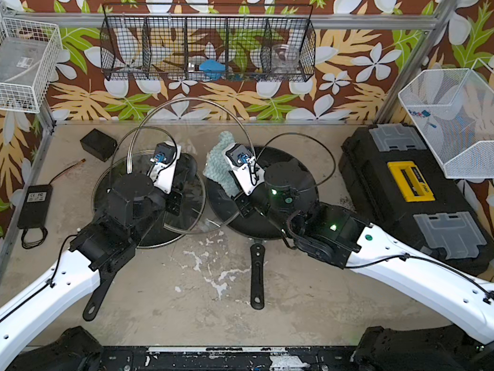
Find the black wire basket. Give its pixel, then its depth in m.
(213, 43), 1.020 m
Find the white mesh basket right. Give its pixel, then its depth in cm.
(476, 126), 83.2 cm
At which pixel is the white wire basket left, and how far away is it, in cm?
(10, 64), 87.1 cm
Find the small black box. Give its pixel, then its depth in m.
(102, 148), 1.100 m
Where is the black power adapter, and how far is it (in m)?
(36, 207), 1.001 m
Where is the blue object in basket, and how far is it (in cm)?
(213, 68), 95.2 cm
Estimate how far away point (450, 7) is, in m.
0.91
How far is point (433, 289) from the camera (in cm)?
43.8
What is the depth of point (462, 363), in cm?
47.8
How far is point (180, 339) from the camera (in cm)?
80.2
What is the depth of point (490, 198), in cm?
79.1
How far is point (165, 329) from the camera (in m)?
0.82
